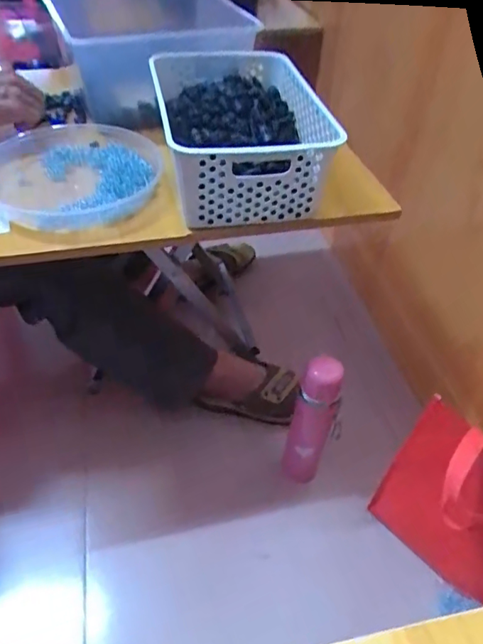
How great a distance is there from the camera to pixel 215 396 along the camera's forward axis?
3.321 feet

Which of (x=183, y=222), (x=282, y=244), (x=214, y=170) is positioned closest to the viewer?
(x=214, y=170)

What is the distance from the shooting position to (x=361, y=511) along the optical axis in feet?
2.901

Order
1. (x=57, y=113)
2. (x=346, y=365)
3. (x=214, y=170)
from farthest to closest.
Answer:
(x=346, y=365), (x=57, y=113), (x=214, y=170)

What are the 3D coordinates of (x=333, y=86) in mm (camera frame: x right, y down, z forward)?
(230, -589, 1270)

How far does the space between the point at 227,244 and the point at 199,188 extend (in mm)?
720

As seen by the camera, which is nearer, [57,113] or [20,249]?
[20,249]

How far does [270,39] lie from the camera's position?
1.283 meters

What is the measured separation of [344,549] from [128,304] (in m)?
0.571

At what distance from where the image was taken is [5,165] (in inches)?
27.85

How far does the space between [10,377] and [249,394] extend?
44.4 cm

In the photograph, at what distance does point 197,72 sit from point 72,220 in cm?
29.6

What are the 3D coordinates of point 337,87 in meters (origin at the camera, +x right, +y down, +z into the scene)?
(0.242, -0.590, 1.279)

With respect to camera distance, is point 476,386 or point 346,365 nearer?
point 476,386

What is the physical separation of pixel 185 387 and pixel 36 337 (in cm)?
29.5

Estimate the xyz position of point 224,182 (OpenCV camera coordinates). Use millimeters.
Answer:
(-19, -155, 566)

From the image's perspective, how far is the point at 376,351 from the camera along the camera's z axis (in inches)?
60.90

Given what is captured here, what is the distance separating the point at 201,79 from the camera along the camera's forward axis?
738 millimetres

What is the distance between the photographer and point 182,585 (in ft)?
2.812

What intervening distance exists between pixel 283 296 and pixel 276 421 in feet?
1.658

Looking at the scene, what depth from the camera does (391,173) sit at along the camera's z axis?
3.539 ft

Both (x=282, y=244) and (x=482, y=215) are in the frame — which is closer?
(x=482, y=215)

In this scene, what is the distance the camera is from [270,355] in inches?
60.95
